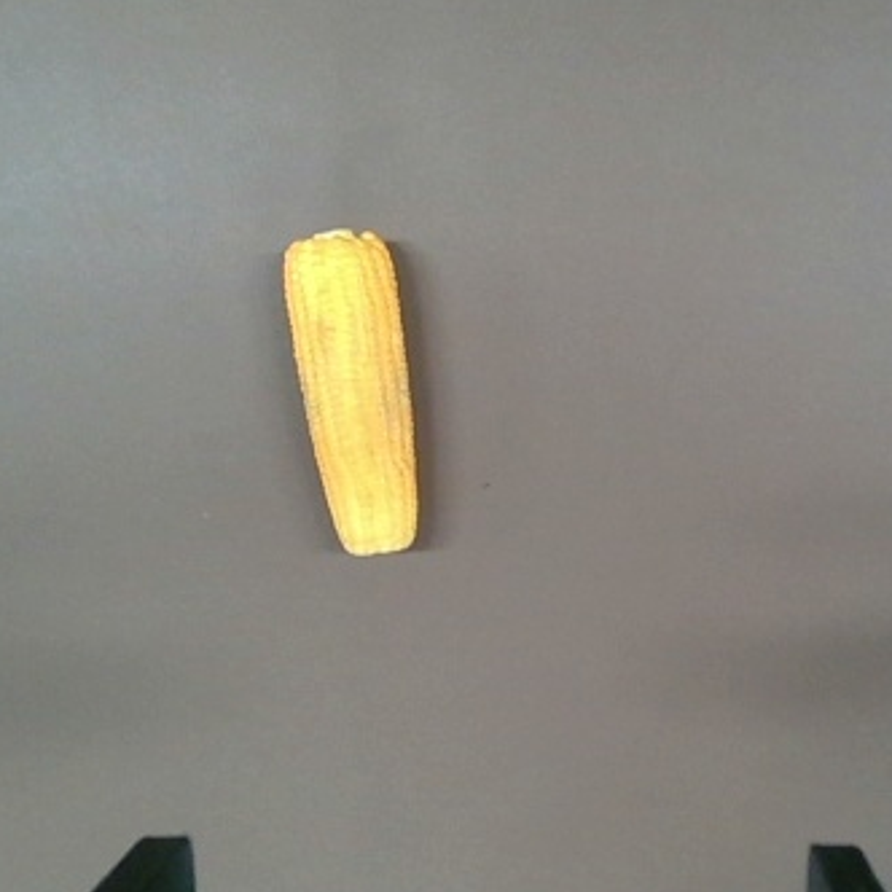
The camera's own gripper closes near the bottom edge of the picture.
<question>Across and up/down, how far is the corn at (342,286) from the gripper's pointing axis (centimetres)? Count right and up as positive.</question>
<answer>(-9.4, 11.6)</answer>
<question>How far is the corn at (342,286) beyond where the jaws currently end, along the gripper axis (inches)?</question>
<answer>12.9</answer>
